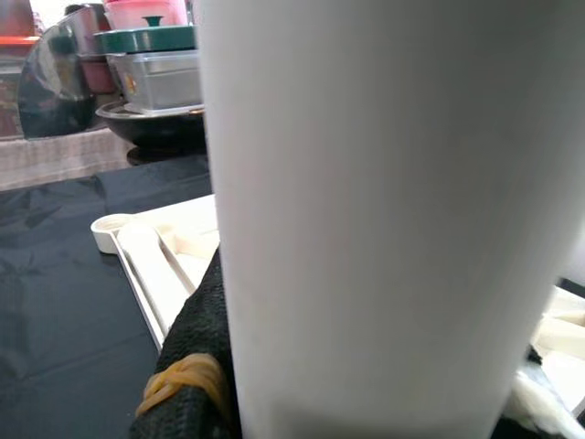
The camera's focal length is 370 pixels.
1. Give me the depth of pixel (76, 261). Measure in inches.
I'd estimate 18.2 inches.
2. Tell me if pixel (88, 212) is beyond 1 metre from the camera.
nope
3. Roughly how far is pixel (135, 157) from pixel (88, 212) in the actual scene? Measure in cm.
40.6 centimetres or so.
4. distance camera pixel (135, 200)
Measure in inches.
The camera is 24.5 inches from pixel (135, 200).
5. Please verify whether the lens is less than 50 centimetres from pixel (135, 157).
nope
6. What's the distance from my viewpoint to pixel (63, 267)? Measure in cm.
Its depth is about 45.0 centimetres.
